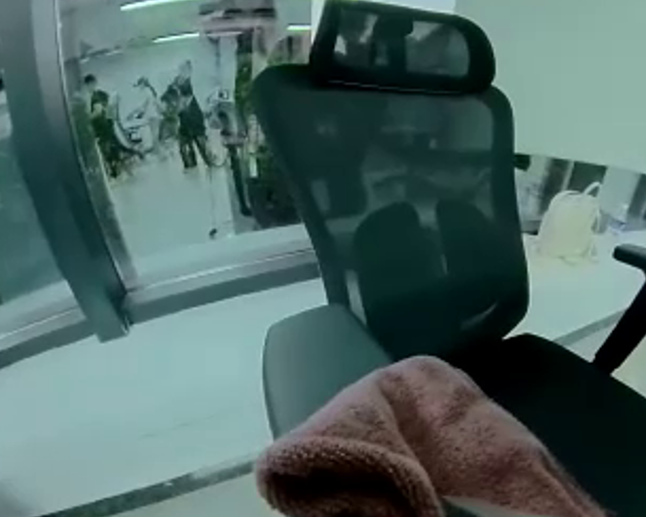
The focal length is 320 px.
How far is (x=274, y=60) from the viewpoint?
730mm

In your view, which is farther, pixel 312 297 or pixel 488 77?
pixel 312 297

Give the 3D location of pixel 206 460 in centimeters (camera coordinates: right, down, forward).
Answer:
(-27.8, 42.0, 61.6)

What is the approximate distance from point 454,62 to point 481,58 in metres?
0.057

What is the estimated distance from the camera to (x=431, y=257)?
1.842 feet

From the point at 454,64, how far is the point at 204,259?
0.765 meters

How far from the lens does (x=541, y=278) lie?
0.907 meters

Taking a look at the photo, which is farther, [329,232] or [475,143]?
[475,143]

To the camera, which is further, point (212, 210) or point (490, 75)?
point (212, 210)

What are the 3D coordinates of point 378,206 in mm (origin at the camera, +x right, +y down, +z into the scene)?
(91, -90, 553)

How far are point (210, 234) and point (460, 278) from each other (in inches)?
26.06

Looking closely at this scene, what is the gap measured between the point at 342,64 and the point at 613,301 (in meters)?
1.456

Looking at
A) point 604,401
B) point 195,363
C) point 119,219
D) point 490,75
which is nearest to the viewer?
point 604,401

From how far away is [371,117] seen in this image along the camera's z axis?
22.13 inches

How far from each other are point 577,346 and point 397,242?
3.844 ft

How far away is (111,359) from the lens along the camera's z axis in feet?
2.390

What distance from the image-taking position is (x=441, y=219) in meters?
0.575

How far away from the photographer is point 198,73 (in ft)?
2.349

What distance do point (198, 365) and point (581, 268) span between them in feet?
4.256

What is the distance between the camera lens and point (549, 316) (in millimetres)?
950

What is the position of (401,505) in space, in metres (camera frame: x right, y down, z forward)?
(0.018, 0.065, 0.066)

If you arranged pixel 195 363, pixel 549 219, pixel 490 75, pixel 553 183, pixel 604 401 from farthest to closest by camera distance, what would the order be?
pixel 553 183 → pixel 549 219 → pixel 195 363 → pixel 490 75 → pixel 604 401

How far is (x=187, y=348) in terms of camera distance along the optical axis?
2.422 feet
